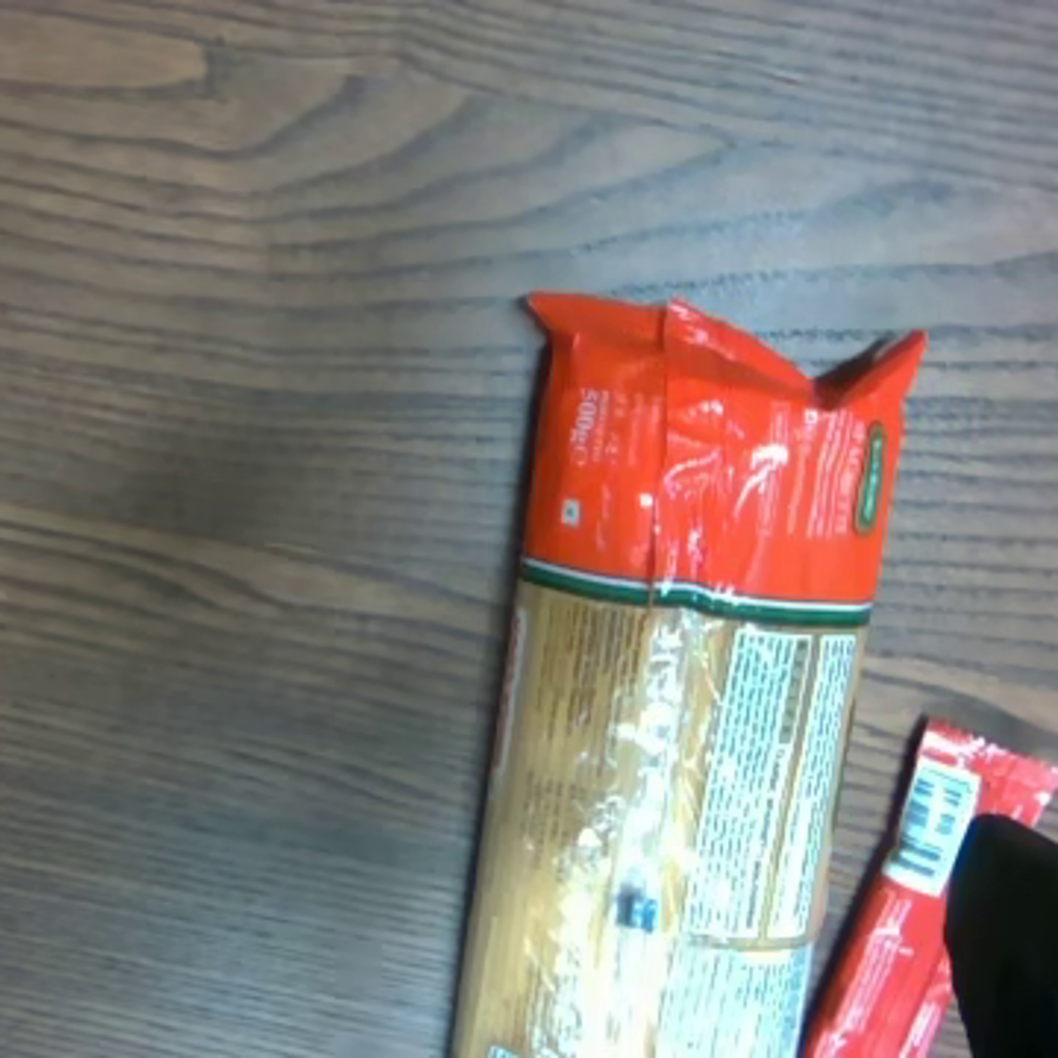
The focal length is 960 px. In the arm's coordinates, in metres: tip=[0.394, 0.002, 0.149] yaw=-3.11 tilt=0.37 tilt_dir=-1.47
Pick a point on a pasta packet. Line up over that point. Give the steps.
Pasta packet: at (695, 648)
Going straight down, the gripper lands at: (445, 610)
Offset right in the image ≈ 0.056 m
Offset up in the image ≈ -0.002 m
Image right, in the arm's axes = (cos(yaw), sin(yaw)) = (cos(-3.11), sin(-3.11)) = (-1.000, -0.032)
Image up, in the arm's axes = (-sin(yaw), cos(yaw)) = (0.032, -1.000)
Move = offset right × image right + offset up × image up = 0.056 × (-1.000, -0.032) + (-0.002) × (0.032, -1.000) = (-0.056, 0.000) m
Target = tip + move = (0.394, 0.002) + (-0.056, 0.000) = (0.338, 0.002) m
Distance to move = √((-0.056)² + 0.000²) = 0.056 m
Lined up already (within 0.02 m)? 0.056 ≥ 0.02, so no
